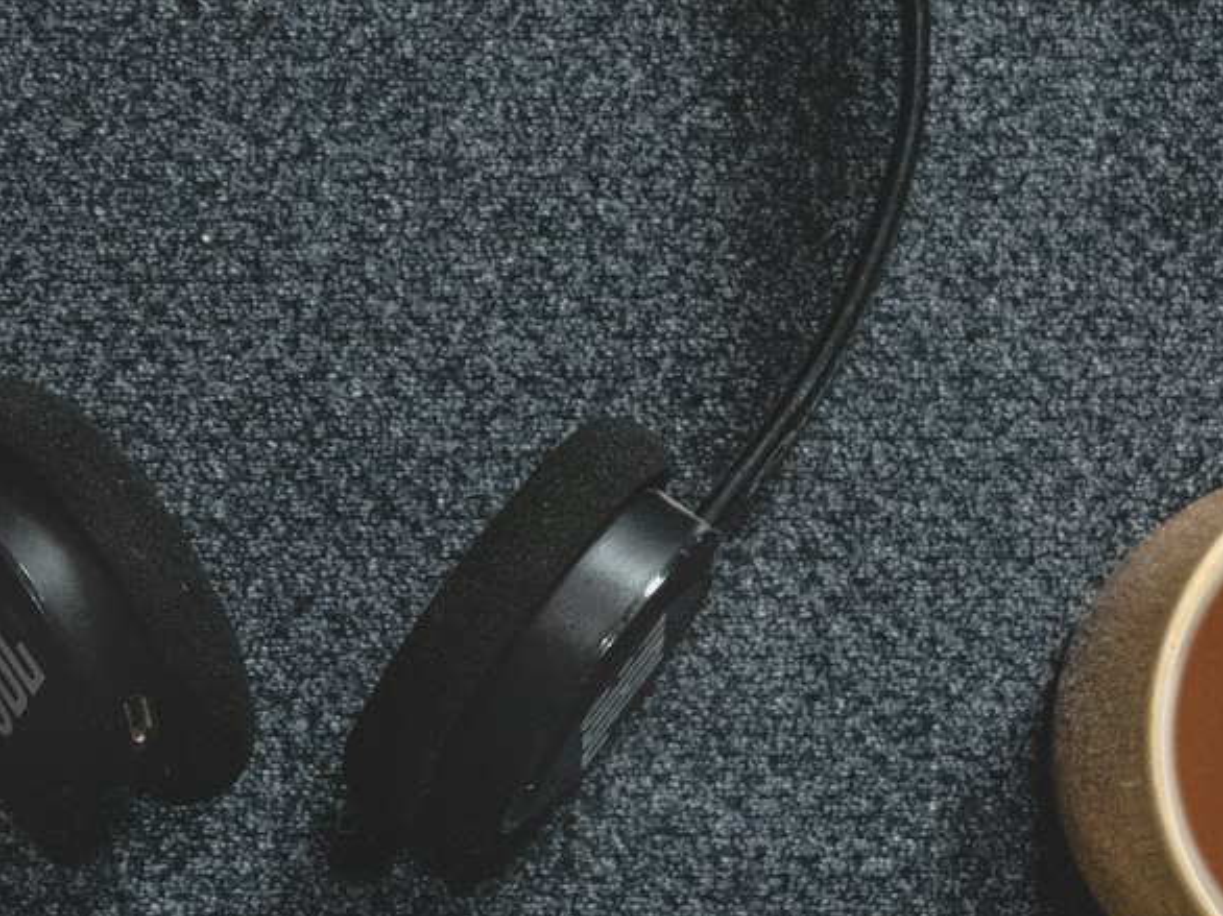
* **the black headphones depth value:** 418mm
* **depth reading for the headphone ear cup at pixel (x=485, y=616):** 419mm
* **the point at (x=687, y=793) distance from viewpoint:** 472mm
